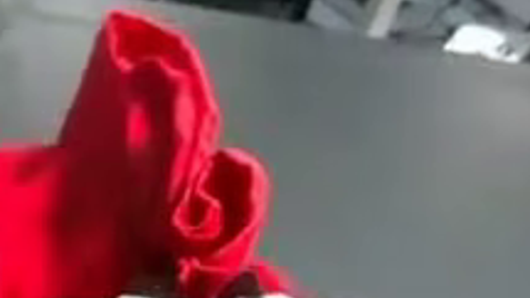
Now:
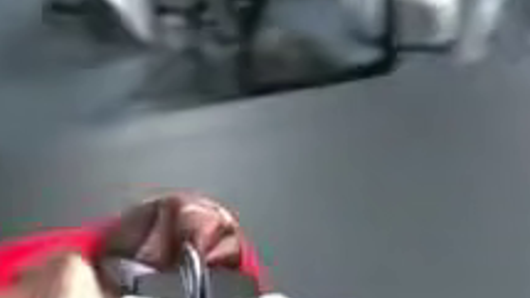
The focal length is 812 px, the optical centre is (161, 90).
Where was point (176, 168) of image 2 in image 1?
[34, 48]
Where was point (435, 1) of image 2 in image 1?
out of view
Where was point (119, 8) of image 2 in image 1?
out of view
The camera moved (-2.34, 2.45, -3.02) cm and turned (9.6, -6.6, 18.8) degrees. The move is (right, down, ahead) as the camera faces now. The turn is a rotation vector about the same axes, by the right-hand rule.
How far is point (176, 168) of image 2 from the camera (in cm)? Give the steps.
Same point in image 1: (34, 48)
Lens distortion: small
Without the rotation = (34, 48) rotated by (-9.6, 6.6, -18.8) degrees = (142, 210)
Disparity in y = 210 - 168 = 42 px
Pixels from centre = 210 - 90 = 120 px
Depth = (focal length · move down - pixels from centre · move ahead) / disparity = (812 · 2.45 - 120 · (-3.02)) / 42 = (1989.4 - (-362.4)) / 42 = 2351.8 / 42 = 56.0 cm
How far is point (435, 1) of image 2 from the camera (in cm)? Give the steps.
Same point in image 1: out of view, so can't triangulate
Depth ≈ 281.0 cm
